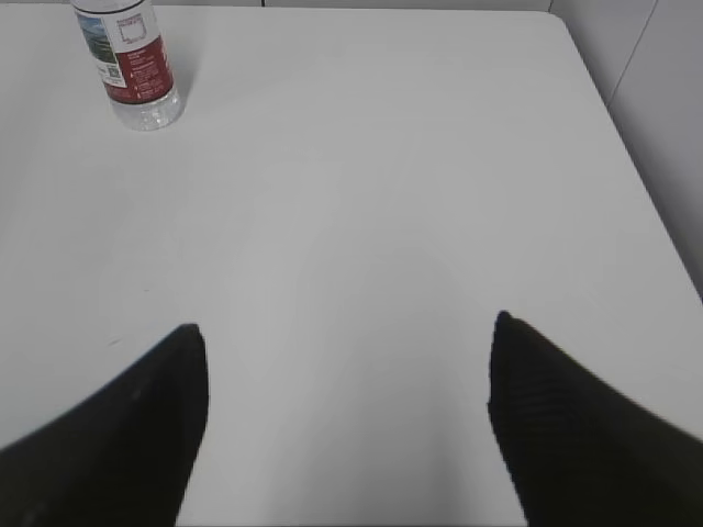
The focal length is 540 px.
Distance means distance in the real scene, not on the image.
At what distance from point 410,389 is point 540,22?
0.524m

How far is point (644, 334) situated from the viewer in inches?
15.95

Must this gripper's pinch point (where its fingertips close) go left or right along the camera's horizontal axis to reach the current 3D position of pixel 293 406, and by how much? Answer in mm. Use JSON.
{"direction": "left", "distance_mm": 39}

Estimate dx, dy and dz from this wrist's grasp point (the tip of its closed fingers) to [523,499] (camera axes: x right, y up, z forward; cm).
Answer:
(3.4, -2.3, -1.7)

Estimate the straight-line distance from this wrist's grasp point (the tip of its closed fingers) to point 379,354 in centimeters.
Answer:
27.3

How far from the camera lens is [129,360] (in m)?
0.379

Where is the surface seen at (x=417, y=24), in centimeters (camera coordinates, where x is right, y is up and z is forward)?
(7.9, 27.0, 66.7)

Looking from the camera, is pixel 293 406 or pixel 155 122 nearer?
pixel 293 406

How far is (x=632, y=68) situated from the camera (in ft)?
1.888

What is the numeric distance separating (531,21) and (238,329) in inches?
21.25

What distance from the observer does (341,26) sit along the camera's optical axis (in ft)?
2.155

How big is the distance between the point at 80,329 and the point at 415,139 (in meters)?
0.337

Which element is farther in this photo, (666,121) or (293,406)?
(666,121)

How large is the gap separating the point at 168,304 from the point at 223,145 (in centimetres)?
17.9

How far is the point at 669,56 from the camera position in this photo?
51.7 cm

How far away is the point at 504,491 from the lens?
334 millimetres

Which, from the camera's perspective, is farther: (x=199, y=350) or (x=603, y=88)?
(x=603, y=88)

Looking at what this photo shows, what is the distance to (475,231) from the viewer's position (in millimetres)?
463

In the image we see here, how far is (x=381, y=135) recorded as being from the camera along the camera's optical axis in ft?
1.759

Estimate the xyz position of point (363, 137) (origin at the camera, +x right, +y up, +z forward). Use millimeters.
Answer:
(9, 105, 533)

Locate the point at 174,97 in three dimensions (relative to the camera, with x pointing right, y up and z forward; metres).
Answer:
(-0.174, 0.142, 0.524)

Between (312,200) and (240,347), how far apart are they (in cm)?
15.2

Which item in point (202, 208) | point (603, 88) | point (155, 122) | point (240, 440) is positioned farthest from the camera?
point (603, 88)

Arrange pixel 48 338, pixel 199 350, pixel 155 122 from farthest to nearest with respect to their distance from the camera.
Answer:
pixel 155 122
pixel 48 338
pixel 199 350

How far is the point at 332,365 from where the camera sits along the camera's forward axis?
381 millimetres

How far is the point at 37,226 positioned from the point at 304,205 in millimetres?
220

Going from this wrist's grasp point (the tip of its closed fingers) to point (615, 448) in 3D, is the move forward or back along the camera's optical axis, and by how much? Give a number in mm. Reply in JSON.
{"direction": "back", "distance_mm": 49}
